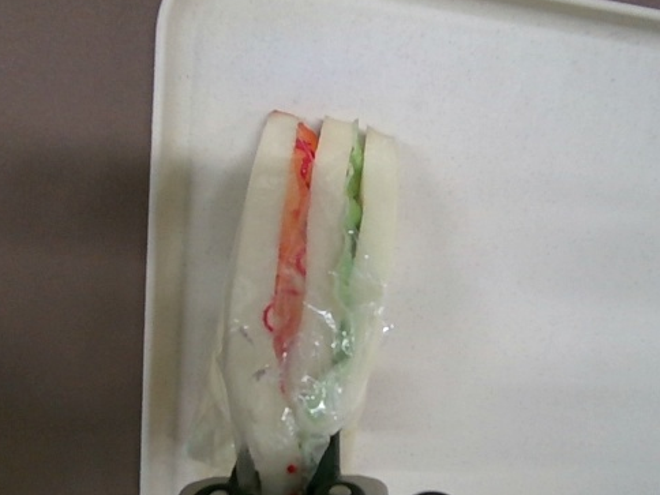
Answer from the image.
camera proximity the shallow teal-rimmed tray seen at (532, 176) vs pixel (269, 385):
No shallow teal-rimmed tray in view.
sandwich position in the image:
(308, 277)
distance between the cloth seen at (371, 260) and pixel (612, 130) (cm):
No cloth in view.
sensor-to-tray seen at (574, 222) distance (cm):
21.2
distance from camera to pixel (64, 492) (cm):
23.4
